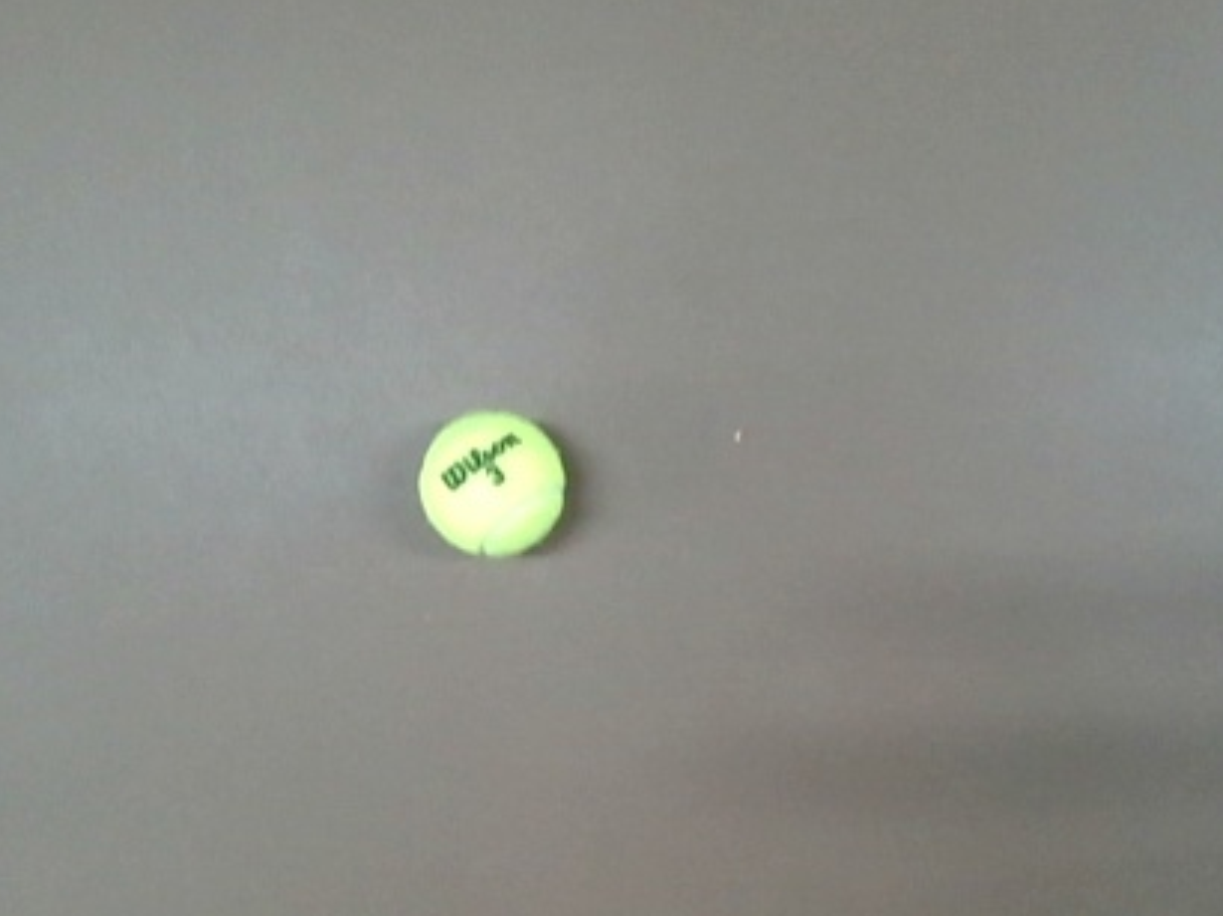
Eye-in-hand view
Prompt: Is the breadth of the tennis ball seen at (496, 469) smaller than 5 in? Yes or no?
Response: Yes

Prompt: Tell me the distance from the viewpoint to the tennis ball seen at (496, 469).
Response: About 0.526 m

